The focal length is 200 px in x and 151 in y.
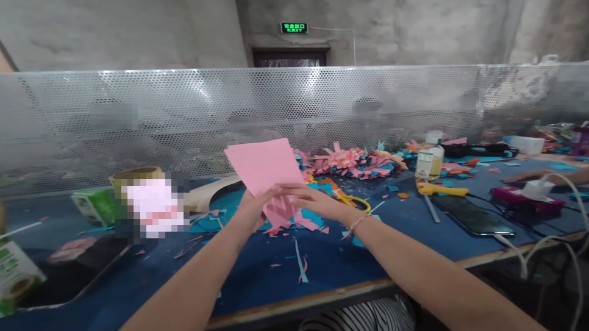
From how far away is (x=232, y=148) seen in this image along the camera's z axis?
0.36 m

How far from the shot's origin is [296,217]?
459mm

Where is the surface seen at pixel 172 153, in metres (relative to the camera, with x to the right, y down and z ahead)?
(-0.689, -0.094, 1.165)

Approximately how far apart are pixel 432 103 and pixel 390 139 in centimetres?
36.6

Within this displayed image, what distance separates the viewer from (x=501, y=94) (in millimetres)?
803

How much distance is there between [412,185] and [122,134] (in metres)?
1.50

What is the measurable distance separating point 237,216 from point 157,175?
0.759ft

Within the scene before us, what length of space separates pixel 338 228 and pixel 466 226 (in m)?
0.25

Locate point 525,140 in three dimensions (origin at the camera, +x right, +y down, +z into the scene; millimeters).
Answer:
(976, -139, 760)

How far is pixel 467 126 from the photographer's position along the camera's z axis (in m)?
0.92

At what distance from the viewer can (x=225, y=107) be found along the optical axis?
121.0 centimetres

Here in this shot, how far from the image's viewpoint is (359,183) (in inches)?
24.21

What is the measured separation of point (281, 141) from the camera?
0.43m

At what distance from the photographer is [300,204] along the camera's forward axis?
0.34 meters

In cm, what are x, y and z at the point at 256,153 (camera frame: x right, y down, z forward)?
(-7.2, -3.0, 38.6)

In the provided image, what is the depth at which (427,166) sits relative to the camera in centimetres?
57.9
